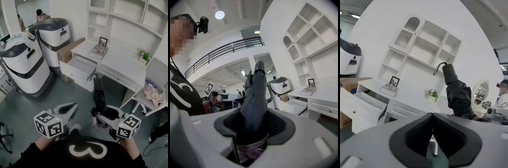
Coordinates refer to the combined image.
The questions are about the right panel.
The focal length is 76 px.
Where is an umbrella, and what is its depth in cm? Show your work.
Position in the image: (458, 91)
Opposite edges: (446, 94), (470, 88)
Apparent span = sqrt((470 - 446)**2 + (94 - 88)**2) = 25 px
Real span ~ 6.1 cm
Distance = focal length * real span / apparent span = 76 * 6.1 / 25 = 18.5 cm
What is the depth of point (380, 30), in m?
1.14
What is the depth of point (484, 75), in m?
1.72
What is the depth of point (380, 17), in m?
1.12
